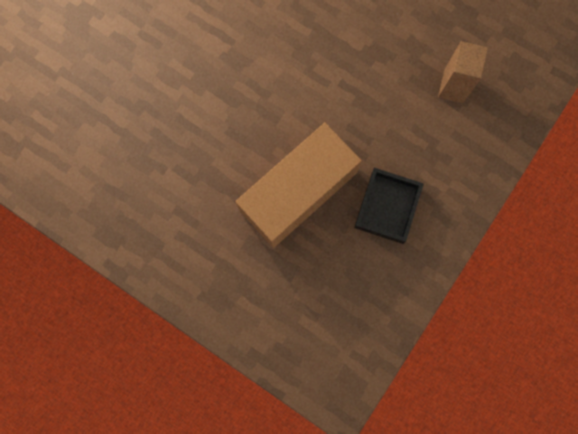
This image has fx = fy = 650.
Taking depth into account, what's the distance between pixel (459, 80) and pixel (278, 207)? 12.3 inches
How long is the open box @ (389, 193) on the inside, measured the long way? 3.1 inches
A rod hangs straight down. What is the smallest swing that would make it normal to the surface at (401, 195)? 0 degrees
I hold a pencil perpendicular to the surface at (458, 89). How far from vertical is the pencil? 90 degrees
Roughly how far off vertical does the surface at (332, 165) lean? 90 degrees
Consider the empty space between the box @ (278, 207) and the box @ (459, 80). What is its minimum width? 6.8 inches
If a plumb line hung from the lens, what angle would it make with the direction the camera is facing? 10 degrees
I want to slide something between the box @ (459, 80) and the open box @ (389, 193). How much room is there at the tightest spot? 5.6 inches
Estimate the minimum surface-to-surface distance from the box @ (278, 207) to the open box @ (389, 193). 0.8 inches
